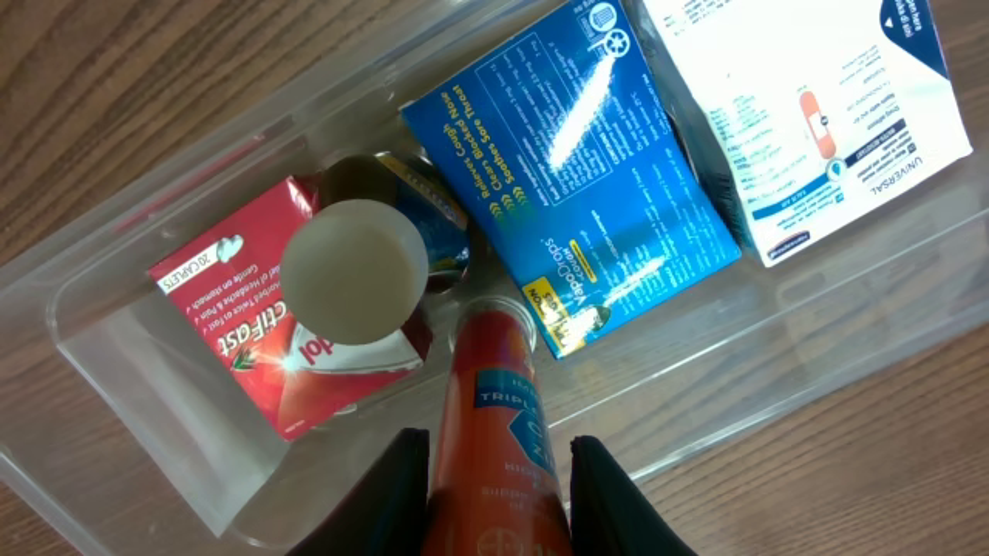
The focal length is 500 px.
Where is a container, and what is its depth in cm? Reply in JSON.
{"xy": [146, 457], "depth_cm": 25.2}
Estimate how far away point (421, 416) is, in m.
0.247
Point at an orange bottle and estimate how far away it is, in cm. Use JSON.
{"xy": [496, 508], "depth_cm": 7.8}
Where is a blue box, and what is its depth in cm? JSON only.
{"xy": [544, 132], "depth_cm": 16.6}
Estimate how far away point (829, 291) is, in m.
0.232
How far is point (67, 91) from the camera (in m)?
0.195
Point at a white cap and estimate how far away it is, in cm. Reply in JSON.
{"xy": [356, 261], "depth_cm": 10.0}
